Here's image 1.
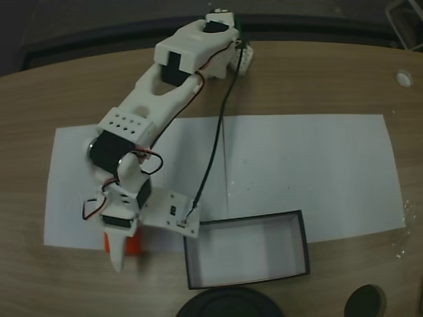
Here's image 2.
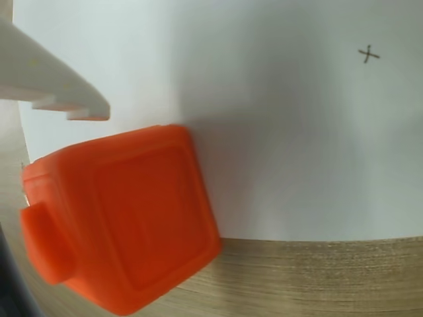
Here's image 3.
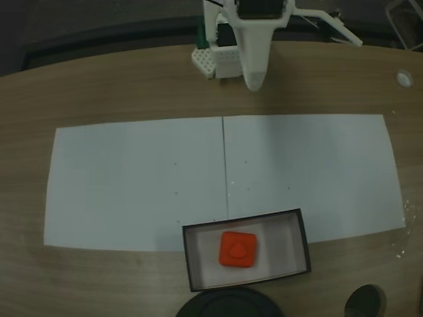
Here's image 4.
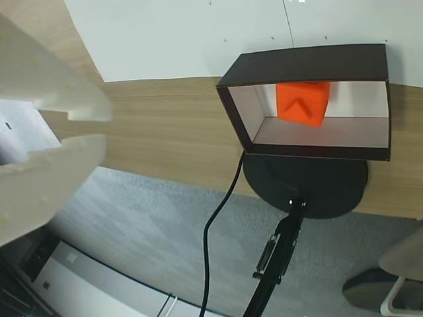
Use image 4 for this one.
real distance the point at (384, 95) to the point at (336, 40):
8 centimetres
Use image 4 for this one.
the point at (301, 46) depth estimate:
27 centimetres
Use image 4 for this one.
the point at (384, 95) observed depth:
26 centimetres
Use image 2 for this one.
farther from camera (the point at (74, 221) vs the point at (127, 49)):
the point at (127, 49)
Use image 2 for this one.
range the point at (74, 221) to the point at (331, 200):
10 centimetres
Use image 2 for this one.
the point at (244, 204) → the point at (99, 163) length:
7 centimetres
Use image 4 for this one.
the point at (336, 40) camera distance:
25 centimetres
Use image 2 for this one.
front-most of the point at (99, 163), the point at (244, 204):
the point at (99, 163)
